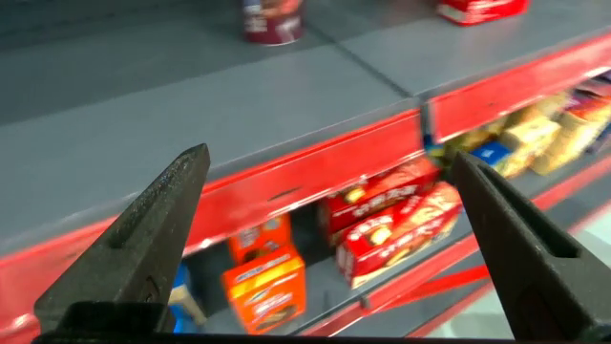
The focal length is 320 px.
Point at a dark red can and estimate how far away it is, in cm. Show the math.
Location: (272, 15)
Opposite edges: (244, 22), (301, 22)
Span in the image = 301 - 244 = 57 px
Physical span ~ 5.6 cm
Depth = focal length * physical span / span in the image = 320 * 5.6 / 57 = 31.4 cm
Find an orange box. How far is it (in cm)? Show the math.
Location: (263, 283)
Opposite edges: (234, 307), (304, 274)
Span in the image = sqrt((304 - 234)**2 + (307 - 274)**2) = 77 px
Physical span ~ 10.0 cm
Depth = focal length * physical span / span in the image = 320 * 10.0 / 77 = 41.6 cm
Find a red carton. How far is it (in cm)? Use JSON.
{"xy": [399, 230], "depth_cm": 52.0}
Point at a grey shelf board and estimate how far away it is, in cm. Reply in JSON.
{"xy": [140, 81], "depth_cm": 29.0}
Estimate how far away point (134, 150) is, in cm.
22.2
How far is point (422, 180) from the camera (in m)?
0.610
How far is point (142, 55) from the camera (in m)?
0.322
